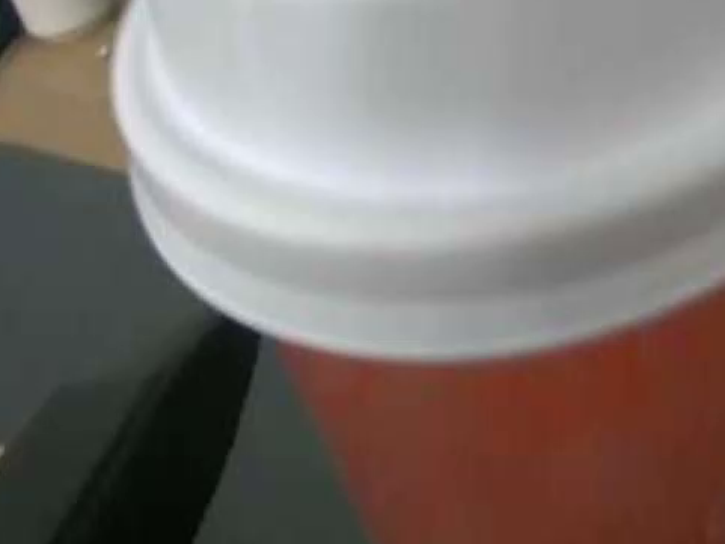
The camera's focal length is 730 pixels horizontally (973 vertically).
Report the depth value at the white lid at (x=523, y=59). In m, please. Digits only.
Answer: 0.052
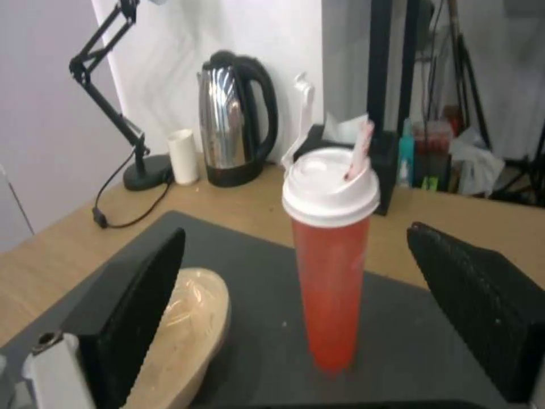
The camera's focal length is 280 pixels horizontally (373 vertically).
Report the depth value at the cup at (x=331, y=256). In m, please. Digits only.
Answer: 0.248
